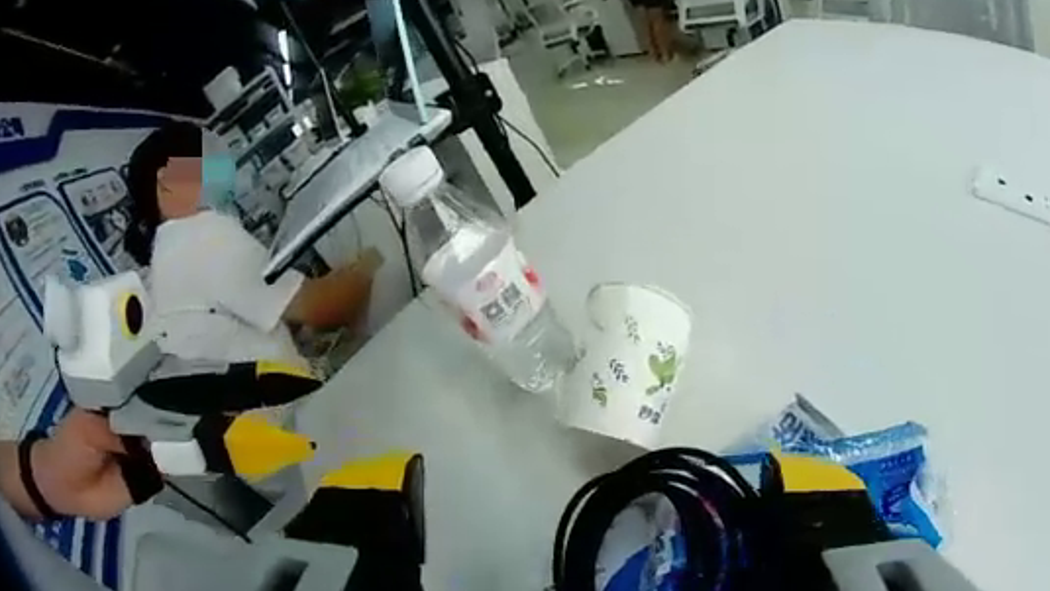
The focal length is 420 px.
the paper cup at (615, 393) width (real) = 2.0 inches
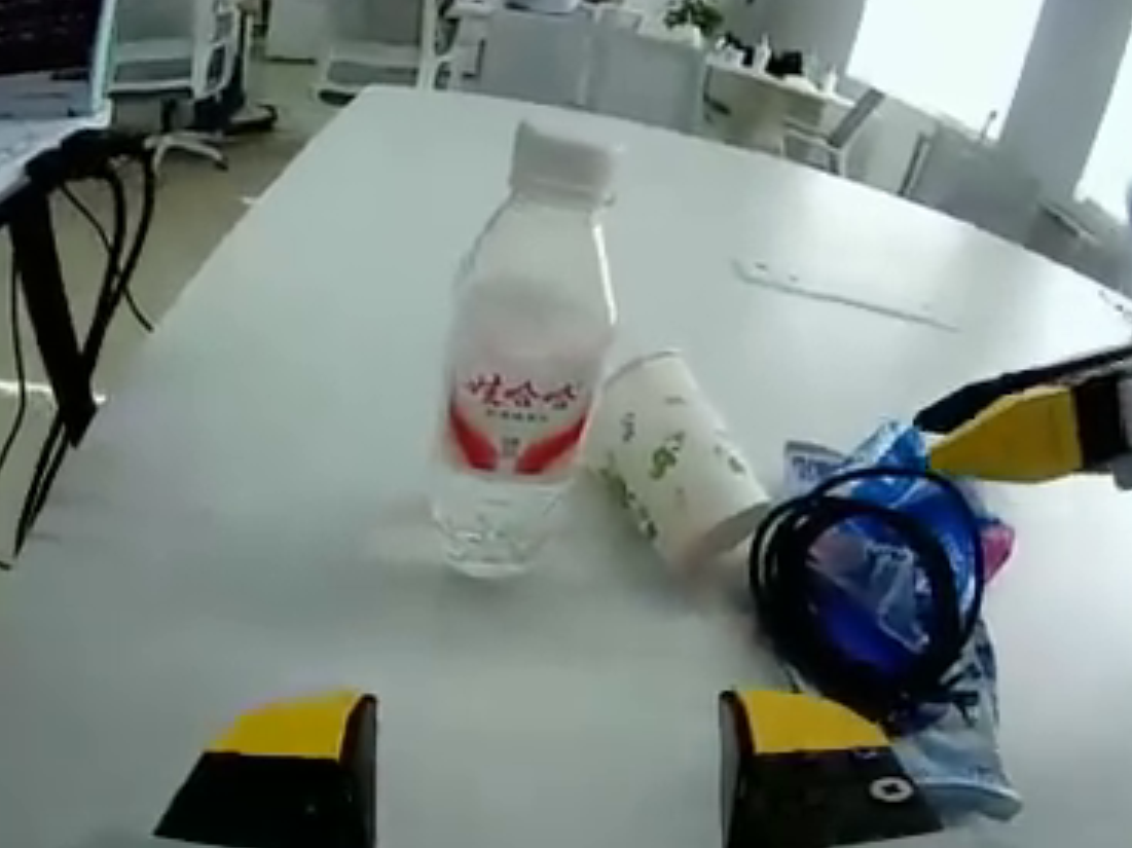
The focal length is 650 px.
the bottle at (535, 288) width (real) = 1.9 inches
